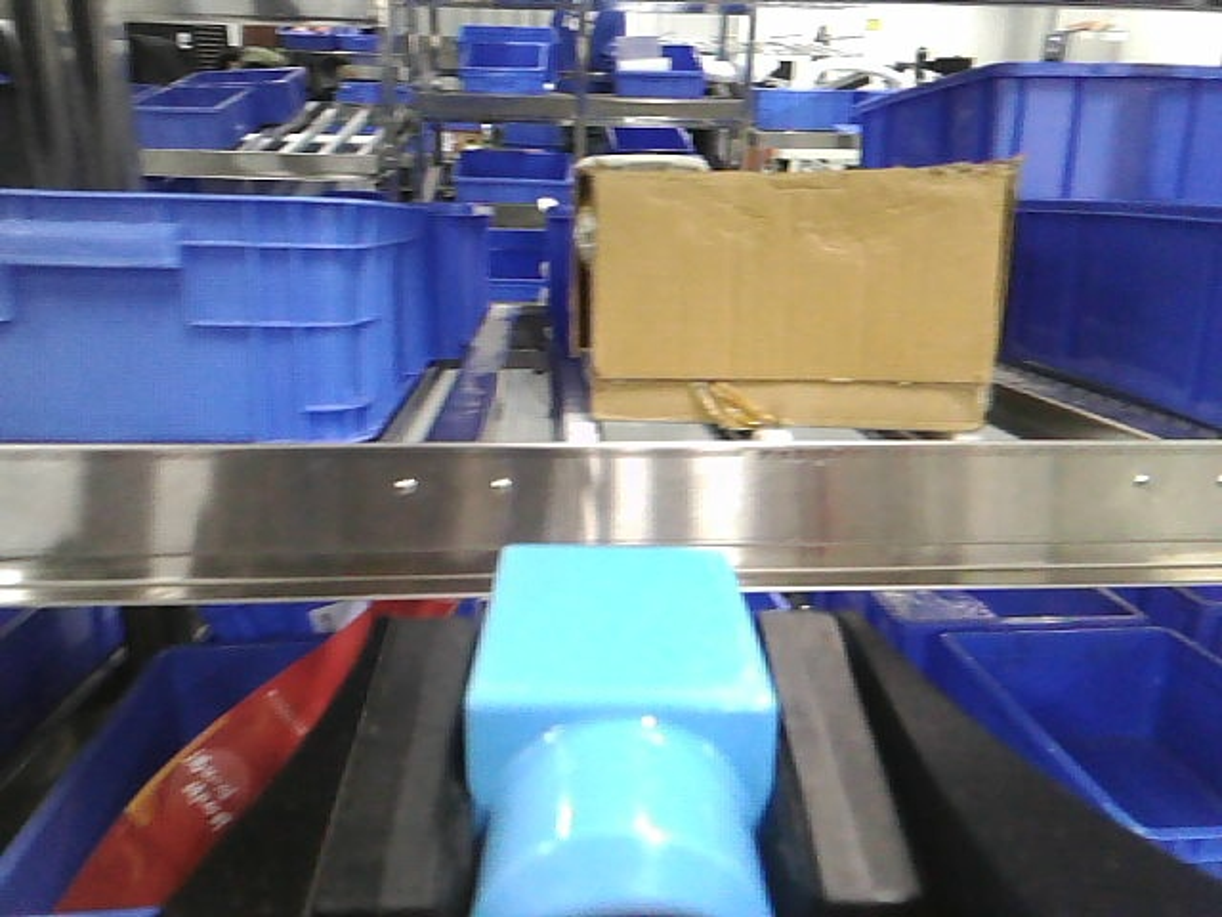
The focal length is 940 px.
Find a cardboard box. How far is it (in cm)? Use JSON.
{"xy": [793, 287], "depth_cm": 71.1}
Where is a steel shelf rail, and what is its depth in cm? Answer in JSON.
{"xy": [611, 505], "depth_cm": 60.6}
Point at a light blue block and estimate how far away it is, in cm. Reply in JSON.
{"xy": [621, 619], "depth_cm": 9.9}
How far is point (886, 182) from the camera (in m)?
0.688
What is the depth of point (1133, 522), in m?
0.645
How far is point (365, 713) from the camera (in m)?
0.090
